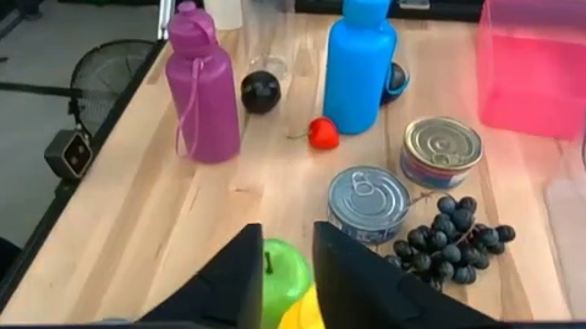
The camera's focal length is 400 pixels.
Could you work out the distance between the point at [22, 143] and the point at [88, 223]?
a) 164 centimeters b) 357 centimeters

a) 164 centimeters

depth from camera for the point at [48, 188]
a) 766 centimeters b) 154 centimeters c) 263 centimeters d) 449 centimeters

b) 154 centimeters

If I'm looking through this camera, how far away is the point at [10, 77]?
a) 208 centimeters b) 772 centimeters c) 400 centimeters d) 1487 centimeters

a) 208 centimeters

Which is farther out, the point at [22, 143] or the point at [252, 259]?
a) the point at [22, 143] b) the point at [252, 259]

a) the point at [22, 143]

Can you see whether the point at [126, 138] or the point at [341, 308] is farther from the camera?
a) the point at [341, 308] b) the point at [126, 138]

b) the point at [126, 138]

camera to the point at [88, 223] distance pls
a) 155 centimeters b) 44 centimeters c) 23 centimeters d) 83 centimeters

b) 44 centimeters

